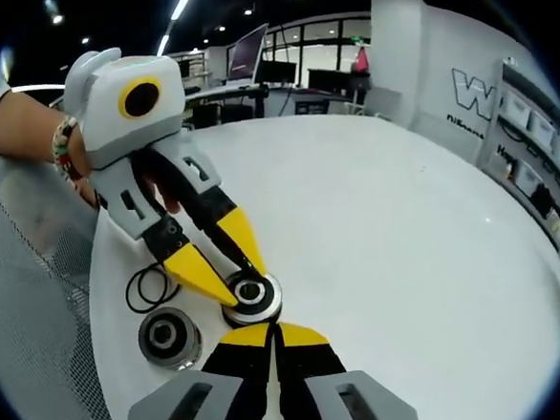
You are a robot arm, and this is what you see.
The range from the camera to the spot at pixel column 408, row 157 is 44 cm.
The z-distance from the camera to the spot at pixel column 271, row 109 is 191 cm.
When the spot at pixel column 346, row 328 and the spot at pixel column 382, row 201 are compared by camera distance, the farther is the spot at pixel column 382, row 201.
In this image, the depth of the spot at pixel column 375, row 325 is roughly 12 cm.
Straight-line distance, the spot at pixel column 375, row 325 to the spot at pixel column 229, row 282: 11 cm.
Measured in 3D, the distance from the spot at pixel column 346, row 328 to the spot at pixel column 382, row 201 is 19 cm.
